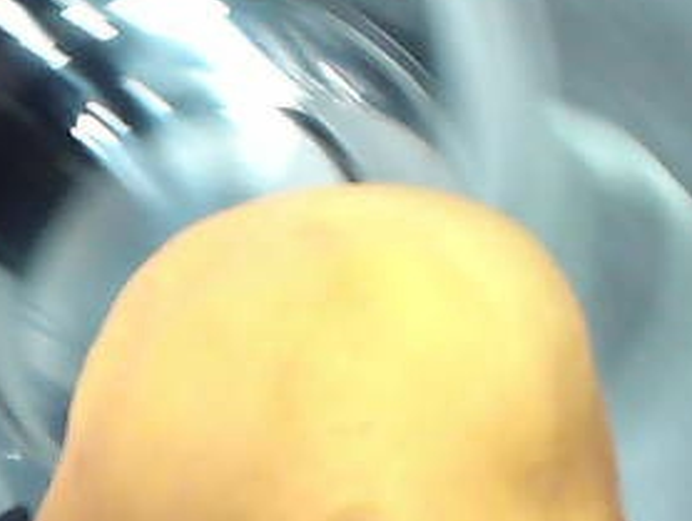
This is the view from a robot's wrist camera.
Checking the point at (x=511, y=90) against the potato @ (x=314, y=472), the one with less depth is the potato @ (x=314, y=472).
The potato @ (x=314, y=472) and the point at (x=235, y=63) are 28.3 cm apart.
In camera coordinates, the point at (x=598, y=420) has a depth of 10.5 cm.
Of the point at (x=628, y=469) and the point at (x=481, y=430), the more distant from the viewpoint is the point at (x=628, y=469).
